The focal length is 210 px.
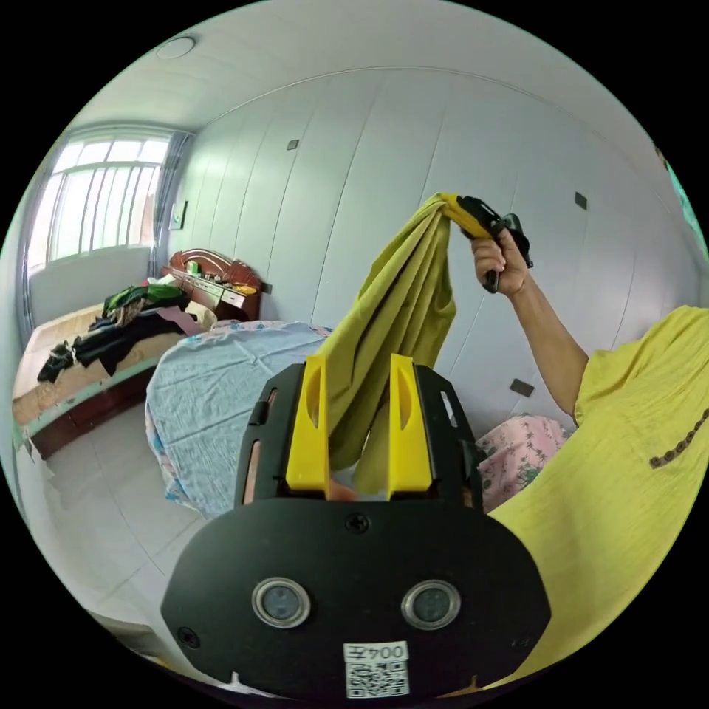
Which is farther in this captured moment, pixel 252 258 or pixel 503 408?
pixel 252 258

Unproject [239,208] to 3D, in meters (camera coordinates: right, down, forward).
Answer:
(-1.376, -1.770, 1.800)

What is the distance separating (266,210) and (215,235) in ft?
3.452

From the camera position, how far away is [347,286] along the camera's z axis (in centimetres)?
165.5

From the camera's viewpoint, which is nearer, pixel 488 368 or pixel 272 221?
pixel 488 368

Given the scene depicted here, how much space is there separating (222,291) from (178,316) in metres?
0.586

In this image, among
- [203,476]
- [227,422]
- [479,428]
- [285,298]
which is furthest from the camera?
[285,298]

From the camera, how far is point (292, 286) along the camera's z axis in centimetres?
186.1

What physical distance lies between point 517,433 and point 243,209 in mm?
3345

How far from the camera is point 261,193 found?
163.8 cm

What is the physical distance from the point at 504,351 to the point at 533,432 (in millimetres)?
628

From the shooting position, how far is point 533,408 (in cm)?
135.1

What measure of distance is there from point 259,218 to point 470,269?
2079 millimetres

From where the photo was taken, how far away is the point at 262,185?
5.238ft

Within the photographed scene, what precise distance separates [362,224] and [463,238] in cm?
76.3

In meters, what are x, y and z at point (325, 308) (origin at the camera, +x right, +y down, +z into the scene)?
(-0.291, -0.468, 1.797)

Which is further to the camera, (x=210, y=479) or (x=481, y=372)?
(x=481, y=372)

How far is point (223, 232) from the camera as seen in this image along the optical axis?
2.010m

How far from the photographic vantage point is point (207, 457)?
0.496 meters

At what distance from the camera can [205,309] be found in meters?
1.978

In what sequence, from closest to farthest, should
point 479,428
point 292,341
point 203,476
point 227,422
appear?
point 203,476 < point 227,422 < point 292,341 < point 479,428

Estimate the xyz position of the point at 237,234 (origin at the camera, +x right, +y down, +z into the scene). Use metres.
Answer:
(-1.411, -1.479, 1.932)

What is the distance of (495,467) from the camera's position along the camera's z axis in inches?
46.14
